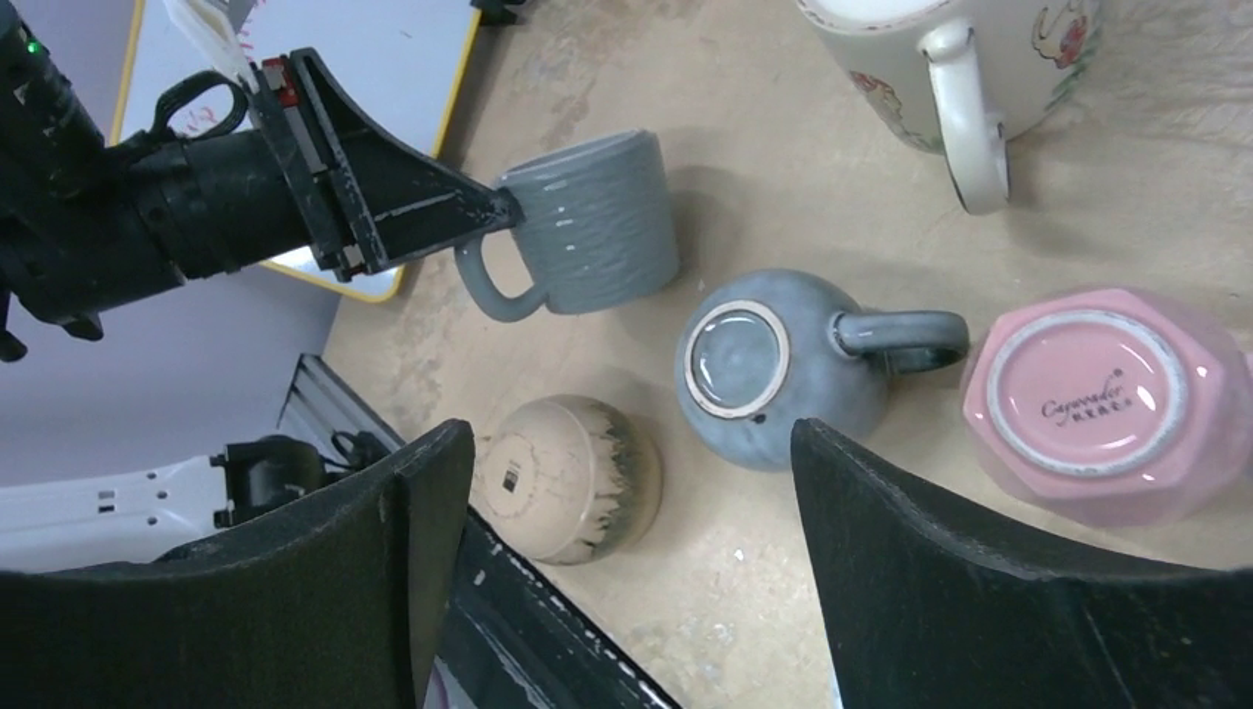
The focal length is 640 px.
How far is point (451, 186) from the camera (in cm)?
32.1
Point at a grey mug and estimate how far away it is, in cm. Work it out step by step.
Position in the image: (593, 232)
Endpoints: (455, 260), (670, 206)
Size in pixels = sqrt((670 - 455)^2 + (260 - 206)^2) = 222 px
Physical size ≈ 12.1 cm
Depth = focal length * physical size / size in pixels = 640 * 12.1 / 222 = 34.9 cm
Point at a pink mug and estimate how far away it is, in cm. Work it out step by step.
Position in the image: (1107, 383)
Endpoints: (1102, 290), (1114, 525)
Size in pixels = sqrt((1114 - 1102)^2 + (525 - 290)^2) = 235 px
Physical size ≈ 6.8 cm
Depth = focal length * physical size / size in pixels = 640 * 6.8 / 235 = 18.5 cm
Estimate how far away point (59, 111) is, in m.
0.218
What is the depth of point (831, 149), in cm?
36.5
